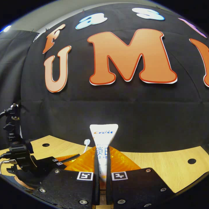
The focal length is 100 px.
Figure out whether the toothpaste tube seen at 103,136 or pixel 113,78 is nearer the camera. The toothpaste tube seen at 103,136.
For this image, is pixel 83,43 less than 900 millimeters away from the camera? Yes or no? Yes.
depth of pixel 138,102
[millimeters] 336 millimeters.
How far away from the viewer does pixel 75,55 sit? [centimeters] 39.6 centimeters.
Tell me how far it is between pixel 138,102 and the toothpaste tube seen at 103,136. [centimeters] 23.7 centimeters.
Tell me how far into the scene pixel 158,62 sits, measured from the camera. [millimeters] 264 millimeters.
